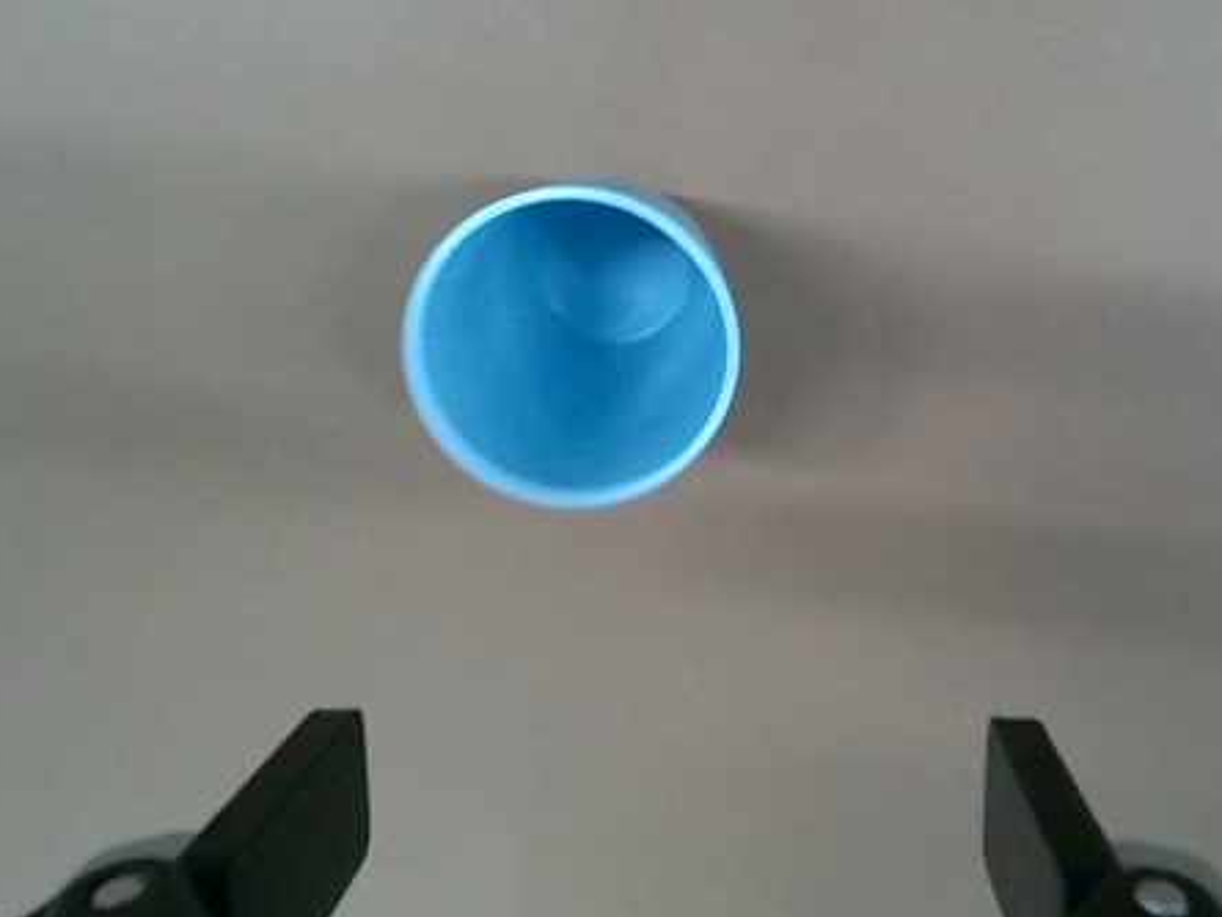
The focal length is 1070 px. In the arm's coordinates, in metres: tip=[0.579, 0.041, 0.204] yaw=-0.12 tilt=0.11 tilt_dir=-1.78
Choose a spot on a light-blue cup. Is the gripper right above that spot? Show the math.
Light-blue cup: at (573, 334)
Where the gripper would land: (723, 393)
Gap right in the picture ≈ -0.050 m
Gap up in the picture ≈ 0.021 m
Picture right, in the arm's axes = (cos(yaw), sin(yaw)) = (cos(-0.12), sin(-0.12)) = (0.993, -0.120)
Picture up, in the arm's axes = (-sin(yaw), cos(yaw)) = (0.120, 0.993)
Move = gap right × picture right + gap up × picture up = -0.050 × (0.993, -0.120) + 0.021 × (0.120, 0.993) = (-0.047, 0.027) m
Target = tip + move = (0.579, 0.041) + (-0.047, 0.027) = (0.532, 0.068) m
Distance to move = √((-0.047)² + 0.027²) = 0.054 m
Lined up (within 0.02 m)? 0.054 ≥ 0.02, so no
